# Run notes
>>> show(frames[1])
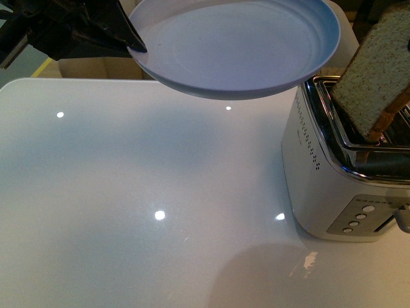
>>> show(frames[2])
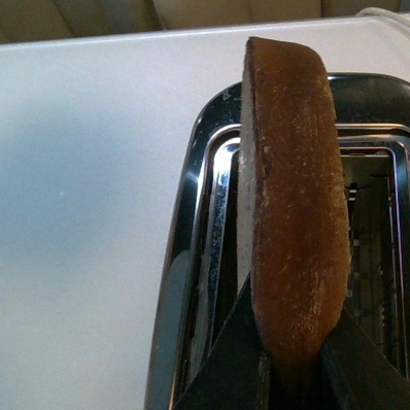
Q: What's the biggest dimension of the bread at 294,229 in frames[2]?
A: 74 mm
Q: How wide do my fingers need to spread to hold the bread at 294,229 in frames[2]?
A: 18 mm
